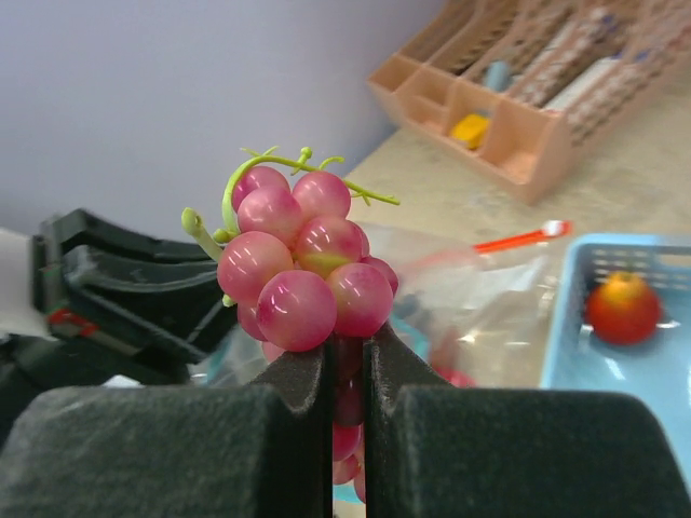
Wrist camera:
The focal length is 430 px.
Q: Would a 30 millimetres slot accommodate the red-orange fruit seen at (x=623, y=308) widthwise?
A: No.
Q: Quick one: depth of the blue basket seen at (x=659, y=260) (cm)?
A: Around 35.7 centimetres.
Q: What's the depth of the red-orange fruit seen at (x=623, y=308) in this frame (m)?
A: Around 0.346 metres.
